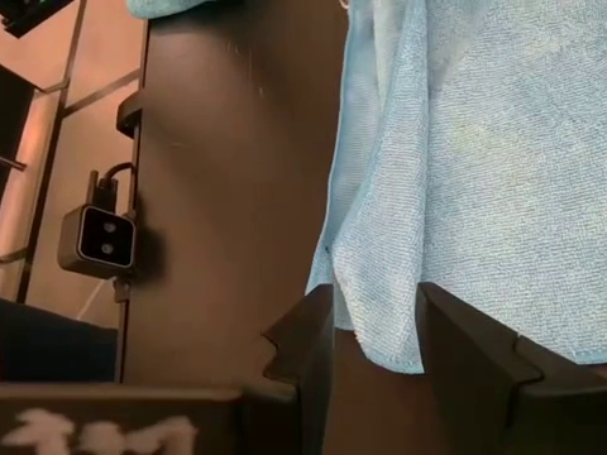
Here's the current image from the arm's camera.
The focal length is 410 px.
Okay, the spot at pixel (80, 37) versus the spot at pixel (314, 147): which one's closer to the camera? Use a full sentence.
Looking at the spot at pixel (80, 37) and the spot at pixel (314, 147), what sits nearer the lens is the spot at pixel (314, 147).
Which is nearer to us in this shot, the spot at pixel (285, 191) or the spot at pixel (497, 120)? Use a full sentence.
In the depth comparison of the spot at pixel (285, 191) and the spot at pixel (497, 120), the closer one is the spot at pixel (497, 120).
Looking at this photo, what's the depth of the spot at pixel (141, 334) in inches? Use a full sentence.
The spot at pixel (141, 334) appears at a camera distance of 12.3 in.
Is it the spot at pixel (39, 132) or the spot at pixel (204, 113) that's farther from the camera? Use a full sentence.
Looking at the spot at pixel (39, 132) and the spot at pixel (204, 113), the one further back is the spot at pixel (39, 132).
